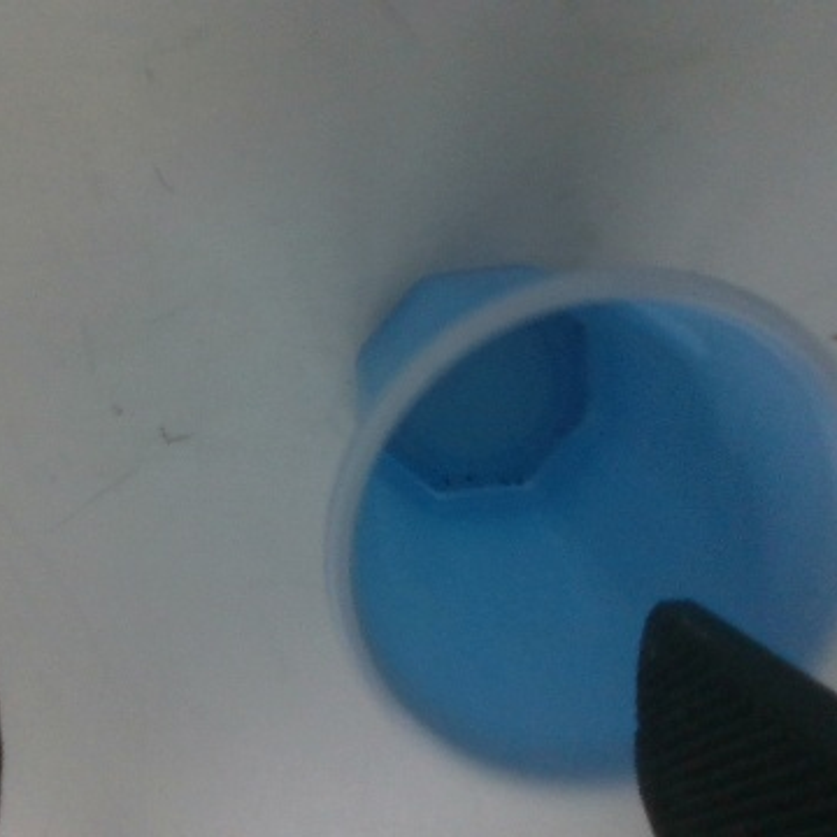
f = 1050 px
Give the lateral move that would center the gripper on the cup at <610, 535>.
right by 5.8 cm
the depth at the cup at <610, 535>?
20.1 cm
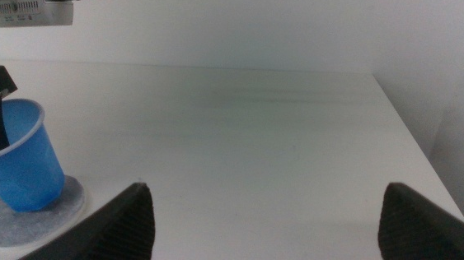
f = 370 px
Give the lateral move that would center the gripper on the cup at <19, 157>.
left by 18.9 cm
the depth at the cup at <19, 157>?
29.9 cm
